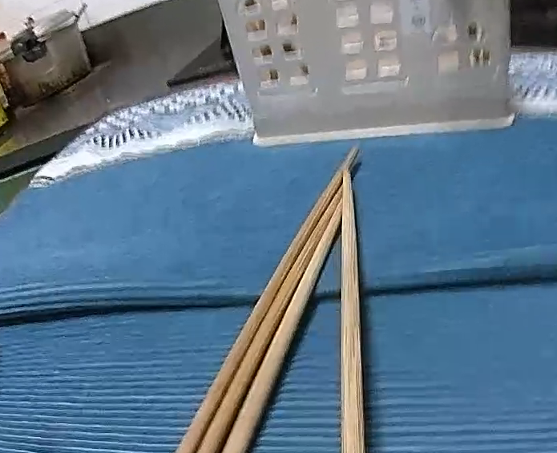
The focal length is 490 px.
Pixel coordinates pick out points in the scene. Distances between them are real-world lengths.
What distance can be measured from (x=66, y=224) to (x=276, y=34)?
0.203m

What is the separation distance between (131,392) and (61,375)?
51 mm

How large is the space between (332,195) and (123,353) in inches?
5.51

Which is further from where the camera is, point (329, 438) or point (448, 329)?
point (448, 329)

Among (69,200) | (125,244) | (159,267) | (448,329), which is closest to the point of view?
(448,329)

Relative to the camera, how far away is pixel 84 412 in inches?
8.07

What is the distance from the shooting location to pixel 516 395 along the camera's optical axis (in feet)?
0.513

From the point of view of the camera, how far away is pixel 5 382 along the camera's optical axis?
24.0 cm

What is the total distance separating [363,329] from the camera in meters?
0.203

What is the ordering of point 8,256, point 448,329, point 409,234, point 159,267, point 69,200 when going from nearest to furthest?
point 448,329, point 409,234, point 159,267, point 8,256, point 69,200

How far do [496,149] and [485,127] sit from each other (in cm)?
3.6

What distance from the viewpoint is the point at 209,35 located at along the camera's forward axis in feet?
3.674

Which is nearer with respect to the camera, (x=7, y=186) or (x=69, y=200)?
(x=69, y=200)

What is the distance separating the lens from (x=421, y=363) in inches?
7.10

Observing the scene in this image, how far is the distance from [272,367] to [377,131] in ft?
0.702

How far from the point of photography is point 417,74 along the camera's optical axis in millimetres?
319

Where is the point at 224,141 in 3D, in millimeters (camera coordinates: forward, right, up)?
(403, -45, 71)

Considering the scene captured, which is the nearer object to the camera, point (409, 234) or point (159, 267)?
point (409, 234)

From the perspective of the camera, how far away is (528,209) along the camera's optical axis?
0.233m

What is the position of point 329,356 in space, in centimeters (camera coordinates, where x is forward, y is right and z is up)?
(19.5, 2.1, -5.3)

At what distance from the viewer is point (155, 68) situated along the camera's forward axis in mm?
944

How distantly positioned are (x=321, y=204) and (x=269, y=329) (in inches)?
3.46

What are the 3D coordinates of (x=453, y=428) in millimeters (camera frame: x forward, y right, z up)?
(153, 60, -68)
